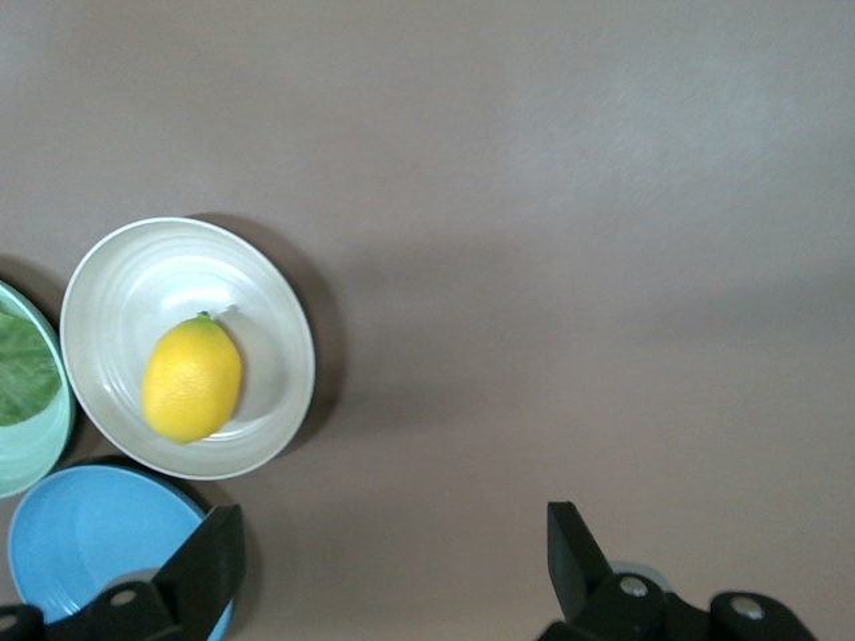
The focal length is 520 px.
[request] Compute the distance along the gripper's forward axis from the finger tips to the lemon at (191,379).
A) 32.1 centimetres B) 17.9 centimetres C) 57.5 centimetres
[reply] B) 17.9 centimetres
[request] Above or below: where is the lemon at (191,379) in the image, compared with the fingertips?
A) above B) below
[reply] A) above
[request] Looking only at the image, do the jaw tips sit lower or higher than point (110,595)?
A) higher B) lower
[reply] A) higher
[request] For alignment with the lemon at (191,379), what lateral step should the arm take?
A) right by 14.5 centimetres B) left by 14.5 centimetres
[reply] B) left by 14.5 centimetres
